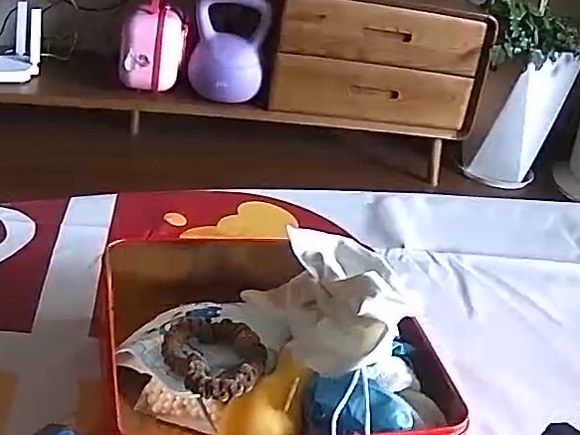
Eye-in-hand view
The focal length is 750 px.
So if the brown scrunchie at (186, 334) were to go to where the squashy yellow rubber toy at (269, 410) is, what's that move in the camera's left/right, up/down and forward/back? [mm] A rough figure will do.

49 millimeters to the right, 34 millimeters down, 43 millimeters back

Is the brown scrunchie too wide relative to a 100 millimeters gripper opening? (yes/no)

no

